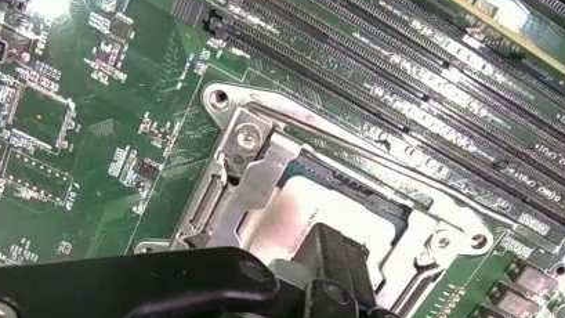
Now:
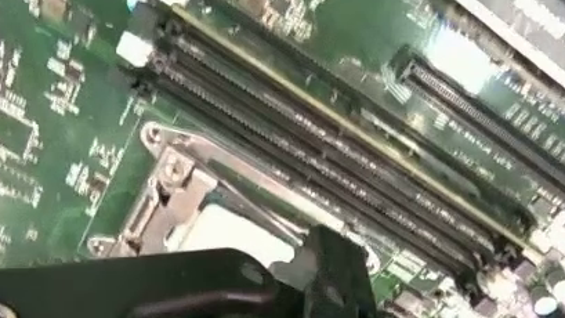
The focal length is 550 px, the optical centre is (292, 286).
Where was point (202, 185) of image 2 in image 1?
[281, 156]
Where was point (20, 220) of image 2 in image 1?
[50, 230]
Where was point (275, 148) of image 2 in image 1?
[368, 100]
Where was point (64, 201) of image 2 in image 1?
[105, 198]
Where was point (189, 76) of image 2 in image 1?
[264, 17]
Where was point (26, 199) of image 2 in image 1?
[59, 201]
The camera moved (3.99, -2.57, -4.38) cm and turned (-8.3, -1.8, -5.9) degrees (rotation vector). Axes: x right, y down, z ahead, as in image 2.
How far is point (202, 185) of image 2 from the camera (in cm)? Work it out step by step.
Match in image 1: (281, 156)
Lens distortion: small
Corrected for the turn = (281, 156) rotated by (8.3, 1.8, 5.9) degrees = (316, 69)
Shift in y = 69 − 185 = -116 px
Pixels from centre = 69 − 286 = -217 px
Depth = (focal length × move down − pixels from centre × move ahead) / shift = (550 × (-2.57) − (-217) × (-4.38)) / (-116) = (-1413.5 − 950.46) / (-116) = -2363.96 / (-116) = 20.4 cm
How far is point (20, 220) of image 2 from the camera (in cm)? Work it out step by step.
Match in image 1: (50, 230)
Lens distortion: small
Corrected for the turn = (50, 230) rotated by (8.3, 1.8, 5.9) degrees = (75, 125)
Shift in y = 125 − 220 = -95 px
Pixels from centre = 125 − 286 = -161 px
Depth = (focal length × move down − pixels from centre × move ahead) / shift = (550 × (-2.57) − (-161) × (-4.38)) / (-95) = (-1413.5 − 705.18) / (-95) = -2118.68 / (-95) = 22.3 cm
